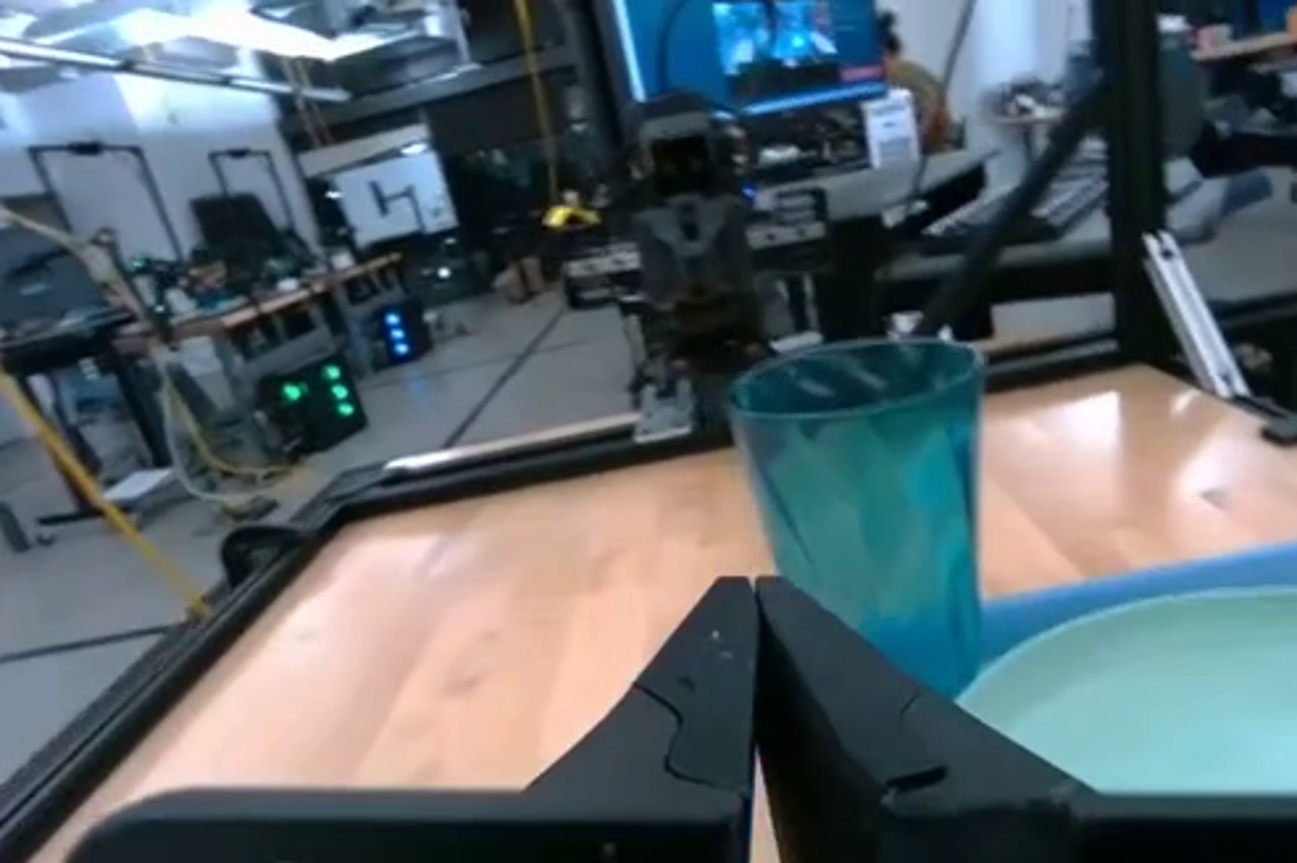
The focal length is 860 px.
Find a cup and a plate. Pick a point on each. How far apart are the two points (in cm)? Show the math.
Cup: pixel (864, 495), depth ≈ 28.1 cm
Plate: pixel (1250, 690), depth ≈ 32.6 cm
Gap across the image ≈ 17.7 cm
Depth gap = 32.6 - 28.1 = 4.5 cm
Straight-line distance = sqrt(gap across the image^2 + depth gap^2) = sqrt(17.7^2 + 4.5^2) = 18.3 cm
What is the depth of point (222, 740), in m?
0.478
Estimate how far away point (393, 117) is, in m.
5.474
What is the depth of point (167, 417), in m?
4.560
